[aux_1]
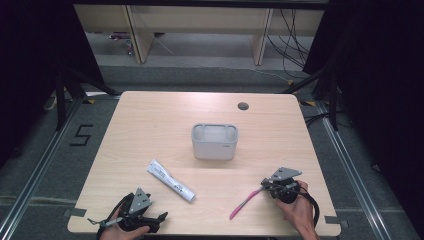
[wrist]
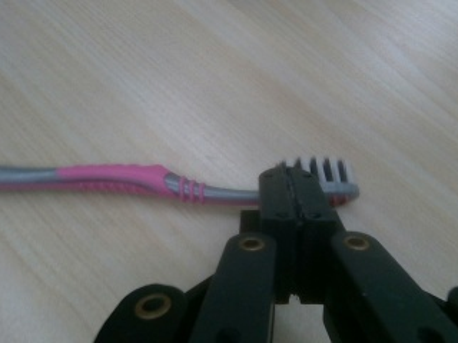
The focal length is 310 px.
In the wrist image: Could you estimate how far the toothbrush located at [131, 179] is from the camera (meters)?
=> 0.120 m
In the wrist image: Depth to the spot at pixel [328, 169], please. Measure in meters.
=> 0.126 m
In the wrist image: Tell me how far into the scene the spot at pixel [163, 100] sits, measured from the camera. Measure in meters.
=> 0.138 m
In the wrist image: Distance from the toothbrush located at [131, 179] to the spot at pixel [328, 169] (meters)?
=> 0.078 m
